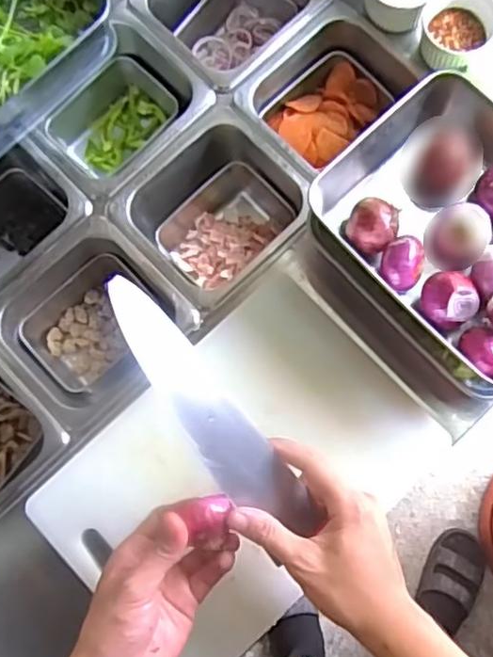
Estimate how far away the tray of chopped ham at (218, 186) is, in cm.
70.2
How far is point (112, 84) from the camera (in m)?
0.674
